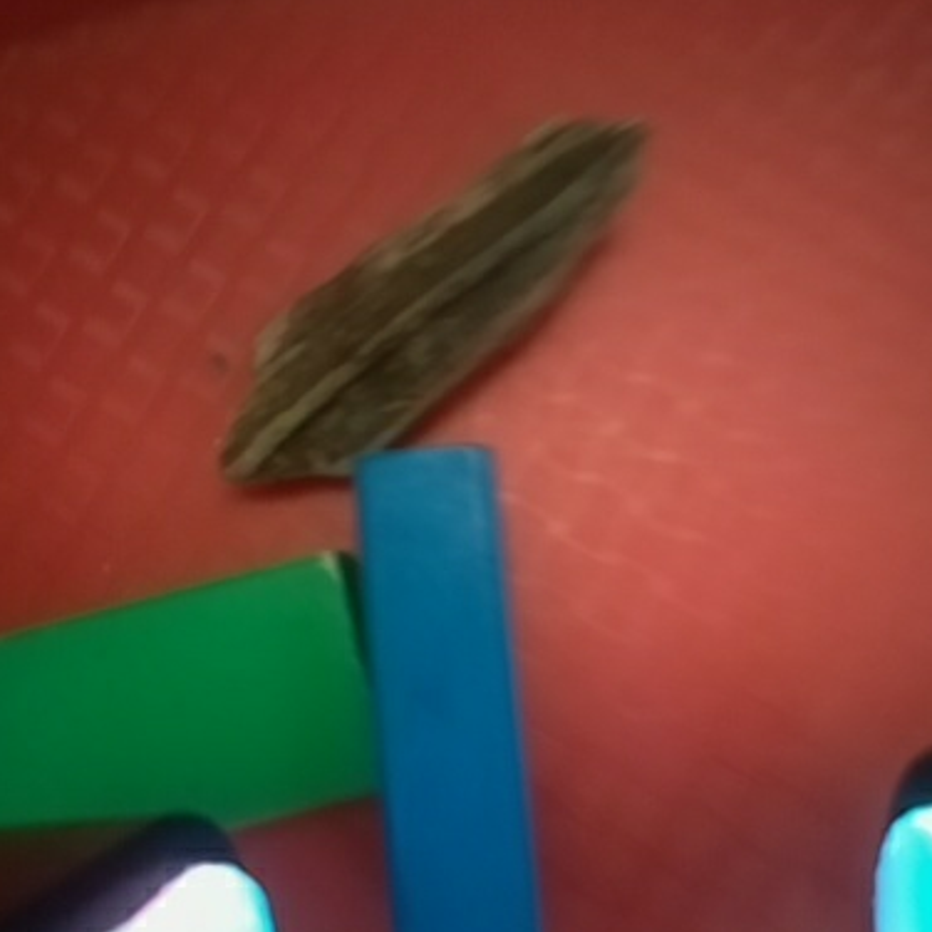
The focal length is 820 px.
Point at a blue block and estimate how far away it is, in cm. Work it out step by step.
Location: (454, 777)
Edges: (382, 756), (520, 742)
Apparent size = √((520 − 382)² + (756 − 742)²) = 139 px
True size ≈ 1.4 cm
Depth = focal length × true size ÷ apparent size = 820 × 1.4 ÷ 139 = 8.3 cm
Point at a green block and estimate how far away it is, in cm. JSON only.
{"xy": [211, 702], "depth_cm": 9.8}
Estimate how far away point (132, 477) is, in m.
0.112
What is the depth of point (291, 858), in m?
0.107
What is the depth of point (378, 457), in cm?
8.6
